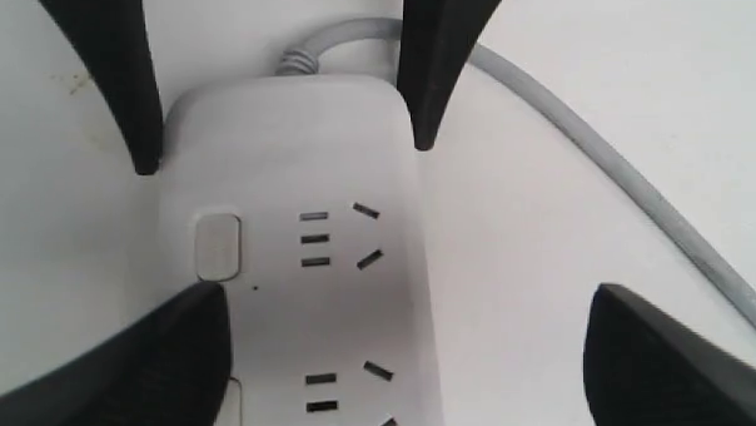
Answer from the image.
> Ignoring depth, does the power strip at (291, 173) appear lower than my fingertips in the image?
No.
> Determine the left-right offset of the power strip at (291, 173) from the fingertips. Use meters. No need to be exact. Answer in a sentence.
The side offset from the fingertips to the power strip at (291, 173) works out to 0.03 m left.
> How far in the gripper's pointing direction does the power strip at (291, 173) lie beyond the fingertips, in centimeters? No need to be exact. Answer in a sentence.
The approach depth from the fingertips to the power strip at (291, 173) is about 6 cm.
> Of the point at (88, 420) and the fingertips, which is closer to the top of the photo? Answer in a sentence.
The fingertips are closer to the top edge than the point at (88, 420).
